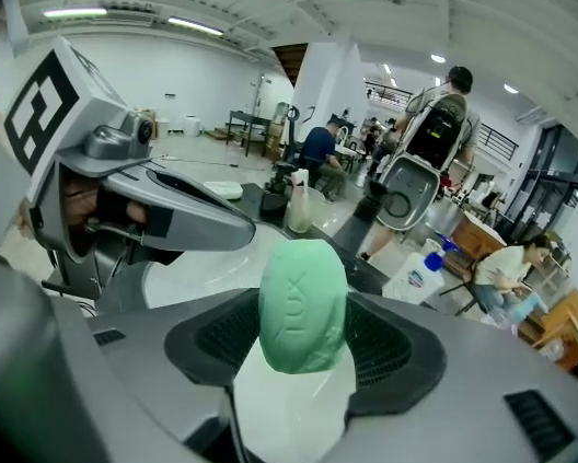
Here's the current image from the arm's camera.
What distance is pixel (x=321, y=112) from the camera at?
Roughly 227.2 cm.
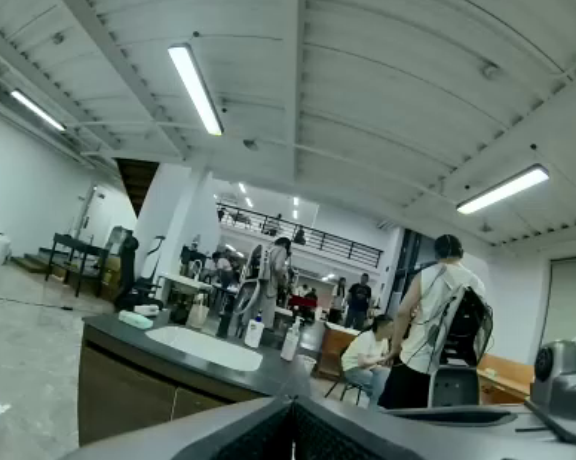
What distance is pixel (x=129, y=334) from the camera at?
Roughly 58.6 cm.
